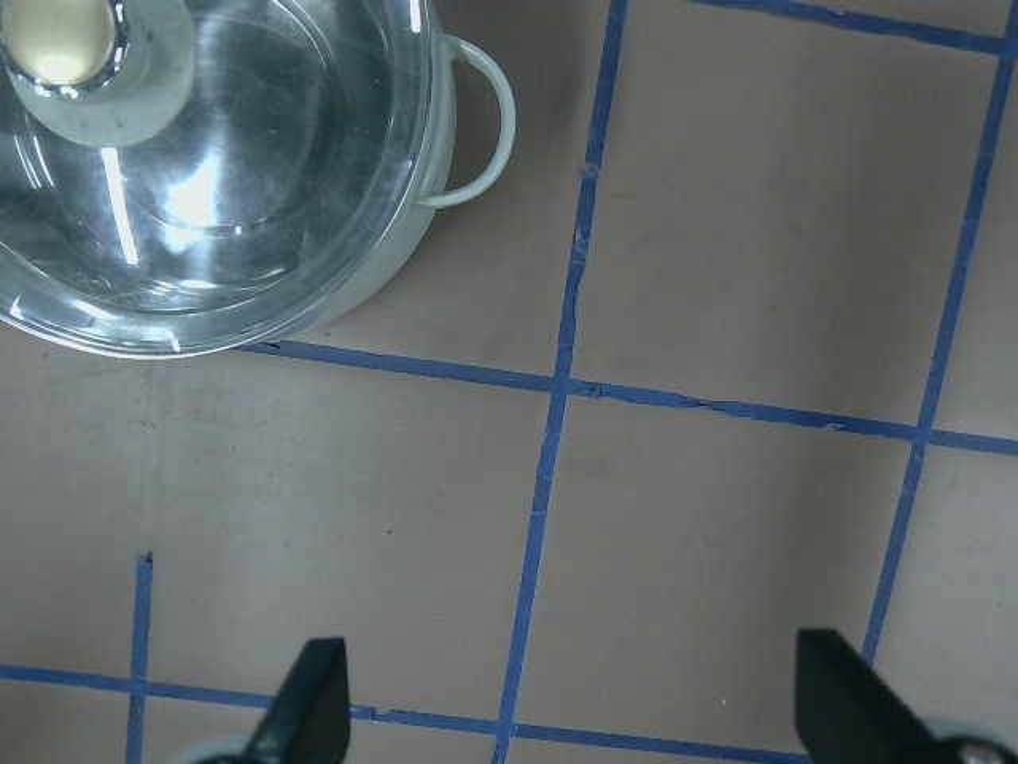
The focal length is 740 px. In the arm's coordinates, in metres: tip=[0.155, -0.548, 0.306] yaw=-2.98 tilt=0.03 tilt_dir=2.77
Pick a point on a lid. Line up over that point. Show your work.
Lid: pixel (237, 177)
Going straight down, the gripper lands at: (521, 423)
Gap right in the picture ≈ -0.143 m
Gap up in the picture ≈ 0.141 m
Picture right, in the arm's axes = (cos(yaw), sin(yaw)) = (cos(-2.98), sin(-2.98)) = (-0.987, -0.161)
Picture up, in the arm's axes = (-sin(yaw), cos(yaw)) = (0.161, -0.987)
Move = gap right × picture right + gap up × picture up = -0.143 × (-0.987, -0.161) + 0.141 × (0.161, -0.987) = (0.164, -0.116) m
New position = tip + move = (0.155, -0.548) + (0.164, -0.116) = (0.319, -0.664) m
Distance to move = √(0.164² + (-0.116)²) = 0.201 m
Lined up to begin with (within 0.02 m)? 0.201 ≥ 0.02, so no
